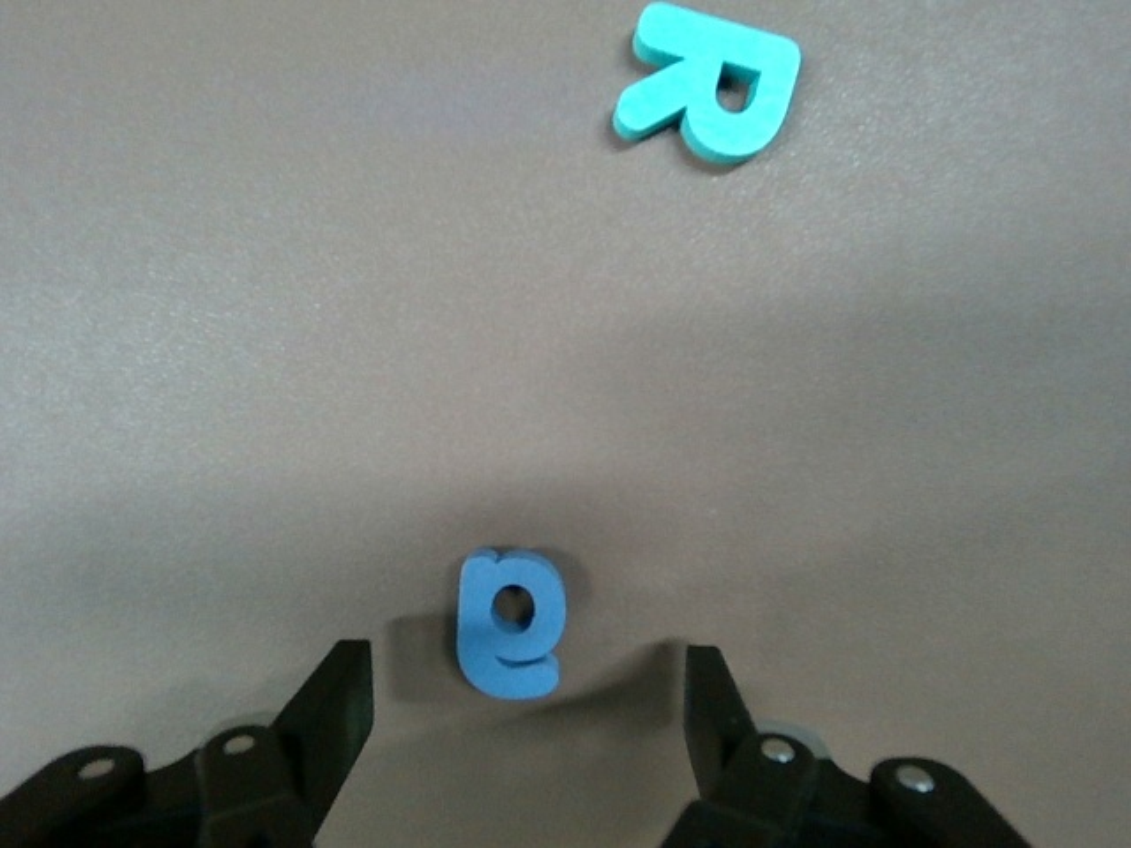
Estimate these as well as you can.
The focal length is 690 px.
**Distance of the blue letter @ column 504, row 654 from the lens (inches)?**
6.0 inches

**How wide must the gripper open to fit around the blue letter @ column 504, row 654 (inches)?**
0.9 inches

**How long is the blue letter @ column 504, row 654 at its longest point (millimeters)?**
34 millimeters

